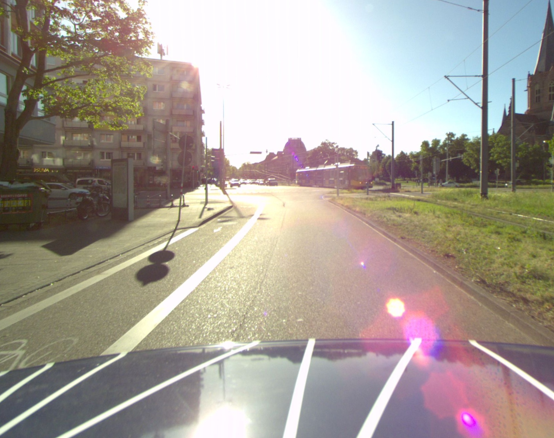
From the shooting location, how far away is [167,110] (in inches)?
2047

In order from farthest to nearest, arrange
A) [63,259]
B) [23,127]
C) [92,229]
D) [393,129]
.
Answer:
[393,129] → [23,127] → [92,229] → [63,259]

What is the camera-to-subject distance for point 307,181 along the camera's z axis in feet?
178

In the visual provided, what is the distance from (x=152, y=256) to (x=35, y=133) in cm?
1931

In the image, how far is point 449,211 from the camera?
45.3 feet

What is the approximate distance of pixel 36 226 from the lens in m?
10.5

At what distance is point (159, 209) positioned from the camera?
1783cm

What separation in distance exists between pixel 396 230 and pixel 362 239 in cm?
130

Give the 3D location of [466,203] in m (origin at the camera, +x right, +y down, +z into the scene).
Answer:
(11.11, -0.87, 17.05)

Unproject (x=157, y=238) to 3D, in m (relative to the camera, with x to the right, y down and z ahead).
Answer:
(-3.42, 0.50, 9.85)

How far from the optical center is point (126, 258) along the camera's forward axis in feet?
25.3

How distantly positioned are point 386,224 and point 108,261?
7.51 meters

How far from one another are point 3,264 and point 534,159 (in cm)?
9154

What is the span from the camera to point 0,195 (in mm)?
10210

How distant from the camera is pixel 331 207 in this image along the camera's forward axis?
17.3m

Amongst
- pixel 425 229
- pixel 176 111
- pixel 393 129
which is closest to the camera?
pixel 425 229

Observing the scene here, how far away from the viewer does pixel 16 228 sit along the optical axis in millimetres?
10379

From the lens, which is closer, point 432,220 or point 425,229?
point 425,229

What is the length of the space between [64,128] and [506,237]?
57649mm

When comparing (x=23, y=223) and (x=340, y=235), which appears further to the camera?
(x=23, y=223)

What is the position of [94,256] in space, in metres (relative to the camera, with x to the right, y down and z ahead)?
(-4.03, 0.79, 7.75)

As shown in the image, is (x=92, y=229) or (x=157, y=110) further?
(x=157, y=110)

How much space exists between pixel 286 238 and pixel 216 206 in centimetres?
1119
